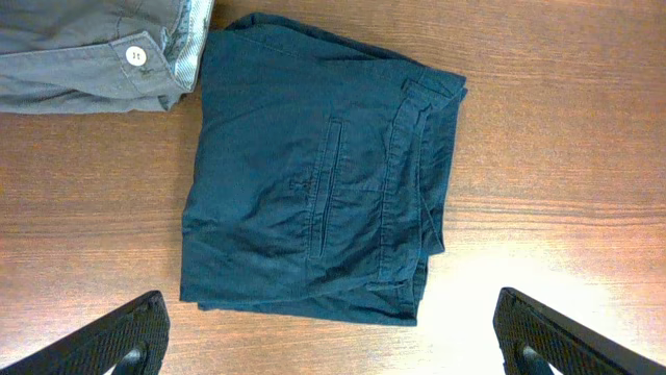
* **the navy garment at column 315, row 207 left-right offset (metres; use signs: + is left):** +0.02
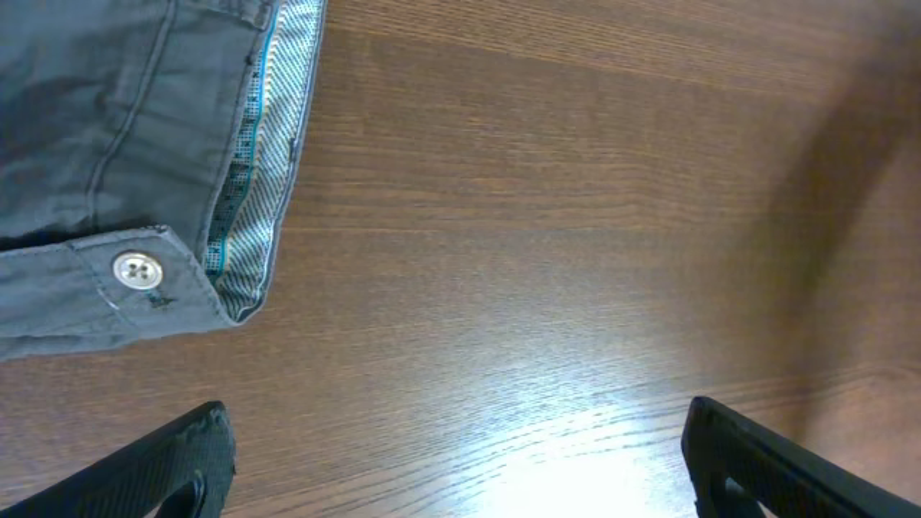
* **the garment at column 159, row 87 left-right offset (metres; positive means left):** +0.12
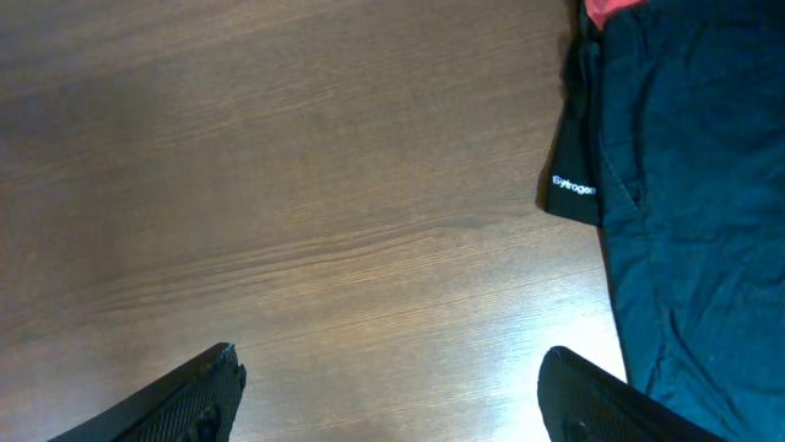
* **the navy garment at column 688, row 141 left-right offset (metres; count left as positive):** -0.29
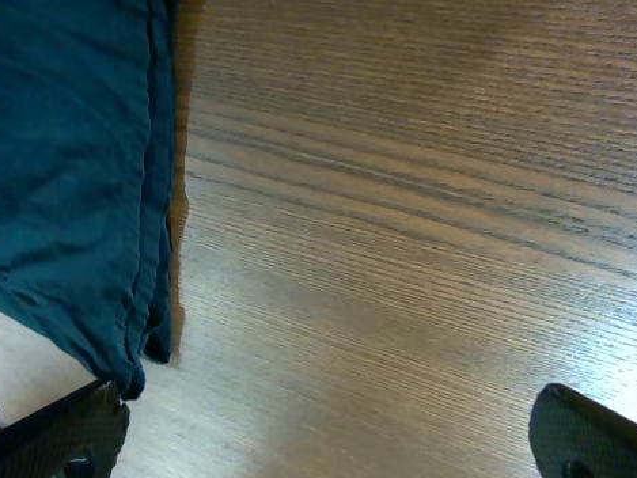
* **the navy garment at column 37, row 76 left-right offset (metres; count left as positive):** +0.15
